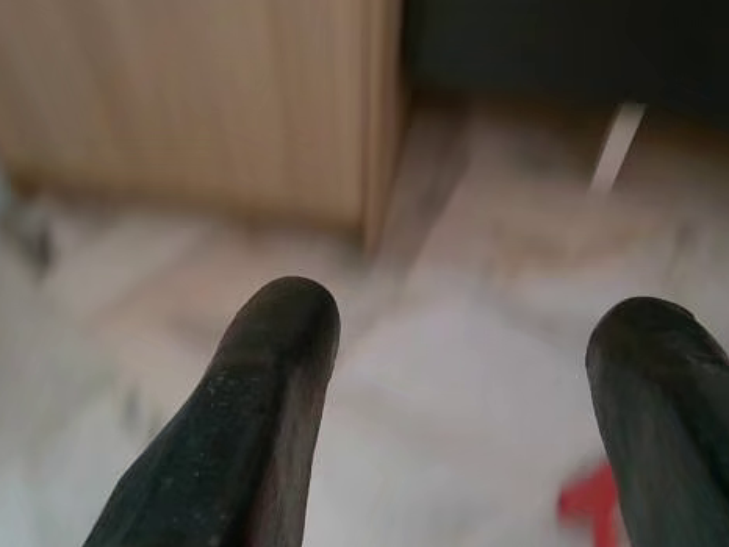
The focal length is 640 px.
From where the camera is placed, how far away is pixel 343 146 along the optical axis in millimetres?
837

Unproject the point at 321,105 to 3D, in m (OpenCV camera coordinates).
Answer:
(-0.052, -0.206, 0.796)

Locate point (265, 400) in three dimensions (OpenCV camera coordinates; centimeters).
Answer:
(-1.1, 1.4, 6.8)

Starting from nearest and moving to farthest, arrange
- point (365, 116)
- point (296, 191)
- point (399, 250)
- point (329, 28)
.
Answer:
1. point (329, 28)
2. point (365, 116)
3. point (296, 191)
4. point (399, 250)

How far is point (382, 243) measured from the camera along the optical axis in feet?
3.347

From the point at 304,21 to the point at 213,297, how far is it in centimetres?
41.6

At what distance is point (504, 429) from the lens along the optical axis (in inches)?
32.46

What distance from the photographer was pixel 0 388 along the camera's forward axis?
2.830 ft

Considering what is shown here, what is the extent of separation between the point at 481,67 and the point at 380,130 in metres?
0.187

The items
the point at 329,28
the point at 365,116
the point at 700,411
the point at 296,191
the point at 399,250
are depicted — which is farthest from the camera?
the point at 399,250

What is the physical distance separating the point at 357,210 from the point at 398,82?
0.632 ft

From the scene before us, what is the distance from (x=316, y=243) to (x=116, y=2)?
1.391 ft

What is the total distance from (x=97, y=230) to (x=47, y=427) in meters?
0.323

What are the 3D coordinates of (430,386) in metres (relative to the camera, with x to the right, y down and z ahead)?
(0.091, 0.155, 0.860)

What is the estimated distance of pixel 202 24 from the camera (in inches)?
29.27

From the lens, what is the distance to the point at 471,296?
95.7 cm

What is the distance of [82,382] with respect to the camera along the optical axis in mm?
861

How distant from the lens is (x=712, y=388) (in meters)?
0.071

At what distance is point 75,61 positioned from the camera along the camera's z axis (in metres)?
0.829

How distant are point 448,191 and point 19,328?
0.690 m

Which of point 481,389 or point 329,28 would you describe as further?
point 481,389

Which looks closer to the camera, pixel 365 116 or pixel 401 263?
pixel 365 116

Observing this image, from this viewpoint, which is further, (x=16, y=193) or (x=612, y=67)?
(x=16, y=193)
